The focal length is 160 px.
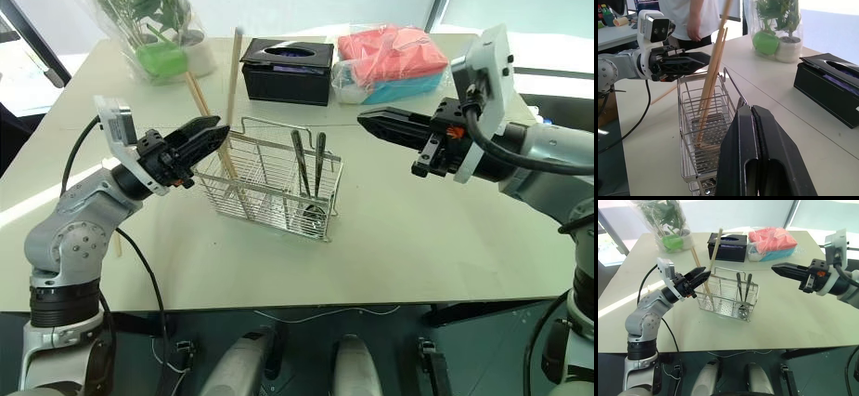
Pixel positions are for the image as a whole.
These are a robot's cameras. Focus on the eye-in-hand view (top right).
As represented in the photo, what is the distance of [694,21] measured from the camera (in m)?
0.80

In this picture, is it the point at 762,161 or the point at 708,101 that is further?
the point at 708,101

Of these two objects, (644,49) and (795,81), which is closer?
(644,49)

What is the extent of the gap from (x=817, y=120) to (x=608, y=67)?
47.3cm

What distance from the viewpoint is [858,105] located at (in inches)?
13.51

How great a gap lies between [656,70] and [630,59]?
6.0 cm

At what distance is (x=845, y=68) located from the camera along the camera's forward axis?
431mm

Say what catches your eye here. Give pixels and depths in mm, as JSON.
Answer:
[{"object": "loose wooden stick", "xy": [663, 95], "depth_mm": 498}, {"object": "person", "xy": [698, 18], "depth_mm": 800}]

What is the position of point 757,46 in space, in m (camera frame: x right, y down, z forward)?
(0.125, -0.212, 0.653)

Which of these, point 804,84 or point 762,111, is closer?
point 762,111

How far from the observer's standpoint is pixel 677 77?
295 mm

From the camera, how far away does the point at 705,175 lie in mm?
164

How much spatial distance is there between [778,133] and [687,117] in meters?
0.26

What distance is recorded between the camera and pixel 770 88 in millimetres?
525

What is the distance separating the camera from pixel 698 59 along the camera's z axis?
26.9cm

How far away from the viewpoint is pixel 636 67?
29.7 centimetres

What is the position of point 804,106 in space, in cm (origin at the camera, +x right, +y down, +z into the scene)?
(21.8, 2.4, 44.9)

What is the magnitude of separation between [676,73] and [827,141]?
1.152ft
